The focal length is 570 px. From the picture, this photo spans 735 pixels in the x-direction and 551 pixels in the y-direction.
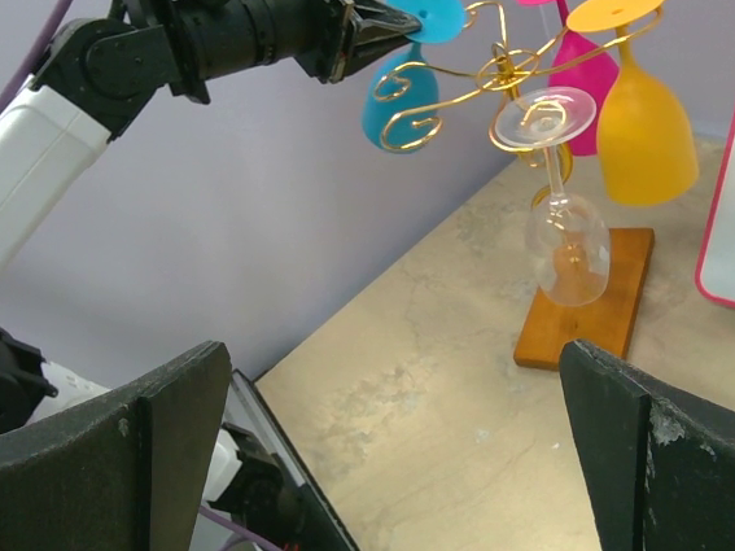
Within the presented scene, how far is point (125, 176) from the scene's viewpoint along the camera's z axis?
0.704m

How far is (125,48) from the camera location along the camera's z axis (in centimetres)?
37.1

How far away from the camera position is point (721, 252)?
55.3 cm

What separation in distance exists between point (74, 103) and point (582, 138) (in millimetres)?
446

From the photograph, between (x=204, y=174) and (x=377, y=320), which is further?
(x=377, y=320)

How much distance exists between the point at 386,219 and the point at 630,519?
0.818m

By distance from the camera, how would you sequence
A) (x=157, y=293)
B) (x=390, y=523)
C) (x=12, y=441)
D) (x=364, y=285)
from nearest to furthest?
1. (x=12, y=441)
2. (x=390, y=523)
3. (x=157, y=293)
4. (x=364, y=285)

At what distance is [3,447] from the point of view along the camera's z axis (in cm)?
8.2

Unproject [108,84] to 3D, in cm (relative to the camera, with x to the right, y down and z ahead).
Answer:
(-16.6, -12.2, 37.3)

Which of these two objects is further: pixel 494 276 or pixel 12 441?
pixel 494 276

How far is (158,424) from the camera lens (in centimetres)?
10.7

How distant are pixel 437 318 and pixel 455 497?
0.848 ft

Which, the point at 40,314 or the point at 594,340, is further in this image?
the point at 40,314

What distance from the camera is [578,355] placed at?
134 millimetres

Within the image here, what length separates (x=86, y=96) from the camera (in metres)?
0.373

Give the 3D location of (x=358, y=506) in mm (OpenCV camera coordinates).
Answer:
(-10, 262, 632)

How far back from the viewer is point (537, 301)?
68.3 cm

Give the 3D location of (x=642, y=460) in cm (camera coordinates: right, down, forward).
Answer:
(5.0, 3.4, 9.8)

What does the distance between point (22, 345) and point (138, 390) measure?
42.0cm

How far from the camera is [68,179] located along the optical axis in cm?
38.8

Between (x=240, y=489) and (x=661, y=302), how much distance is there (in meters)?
0.499

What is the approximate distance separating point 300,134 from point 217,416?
688 mm

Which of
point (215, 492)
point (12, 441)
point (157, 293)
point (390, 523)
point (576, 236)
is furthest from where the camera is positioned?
point (157, 293)
